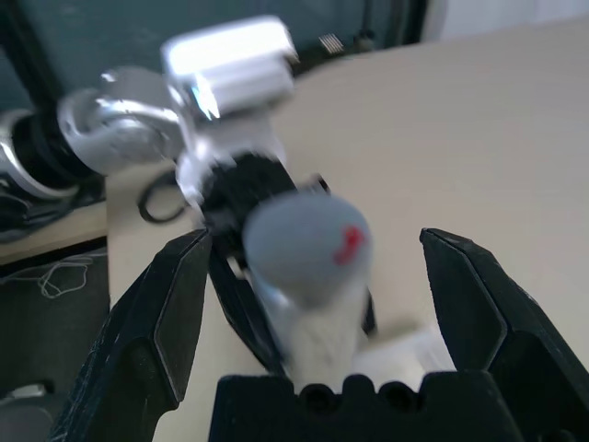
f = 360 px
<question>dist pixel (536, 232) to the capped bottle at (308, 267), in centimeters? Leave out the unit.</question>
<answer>40.3</answer>
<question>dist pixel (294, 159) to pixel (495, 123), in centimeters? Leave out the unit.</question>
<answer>34.4</answer>
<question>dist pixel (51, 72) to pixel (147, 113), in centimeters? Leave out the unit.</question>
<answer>134.6</answer>
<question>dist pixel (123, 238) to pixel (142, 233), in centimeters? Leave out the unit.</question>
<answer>2.1</answer>
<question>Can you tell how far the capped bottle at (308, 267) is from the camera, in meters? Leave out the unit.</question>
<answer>0.119</answer>
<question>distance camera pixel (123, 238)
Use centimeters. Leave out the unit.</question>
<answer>41.5</answer>
